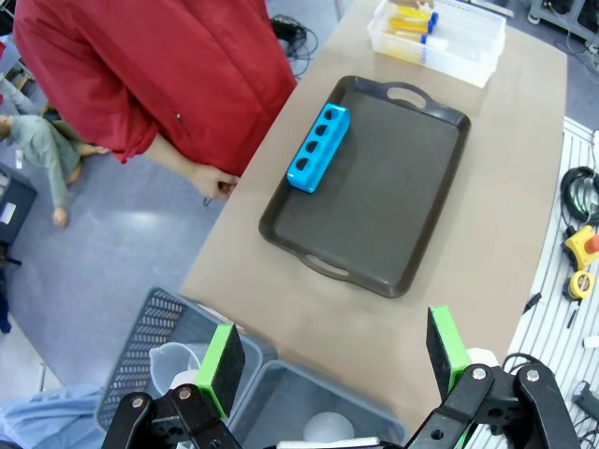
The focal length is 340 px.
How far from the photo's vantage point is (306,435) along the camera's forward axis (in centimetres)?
48.8

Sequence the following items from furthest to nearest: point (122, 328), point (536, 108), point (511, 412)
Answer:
point (122, 328), point (536, 108), point (511, 412)

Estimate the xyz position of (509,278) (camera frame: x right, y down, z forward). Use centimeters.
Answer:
(36.9, 8.6, 52.3)

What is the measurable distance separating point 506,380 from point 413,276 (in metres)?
0.466

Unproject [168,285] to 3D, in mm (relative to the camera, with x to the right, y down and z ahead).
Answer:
(-686, 288, 1648)

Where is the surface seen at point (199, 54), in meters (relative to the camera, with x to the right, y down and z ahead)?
(-0.183, -0.315, 0.536)

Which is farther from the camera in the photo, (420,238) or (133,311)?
(133,311)

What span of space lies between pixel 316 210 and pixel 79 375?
1921 mm

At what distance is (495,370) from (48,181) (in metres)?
2.864

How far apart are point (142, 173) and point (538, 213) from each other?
197.8 centimetres

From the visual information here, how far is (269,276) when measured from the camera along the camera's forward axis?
0.607m

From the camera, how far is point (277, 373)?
50.6 centimetres

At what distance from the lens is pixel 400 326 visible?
0.540m

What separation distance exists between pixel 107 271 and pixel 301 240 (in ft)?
5.345

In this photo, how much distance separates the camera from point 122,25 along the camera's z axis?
0.411 meters

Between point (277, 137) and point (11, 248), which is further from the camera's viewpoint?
point (11, 248)

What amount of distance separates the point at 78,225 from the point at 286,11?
6.637ft

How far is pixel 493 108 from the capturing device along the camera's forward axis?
0.613m

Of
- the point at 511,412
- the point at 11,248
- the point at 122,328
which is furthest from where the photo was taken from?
the point at 11,248

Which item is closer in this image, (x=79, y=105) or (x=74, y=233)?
(x=79, y=105)

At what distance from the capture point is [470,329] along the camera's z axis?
514 mm

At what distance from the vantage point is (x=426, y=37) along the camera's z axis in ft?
2.200

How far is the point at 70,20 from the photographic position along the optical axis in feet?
1.181
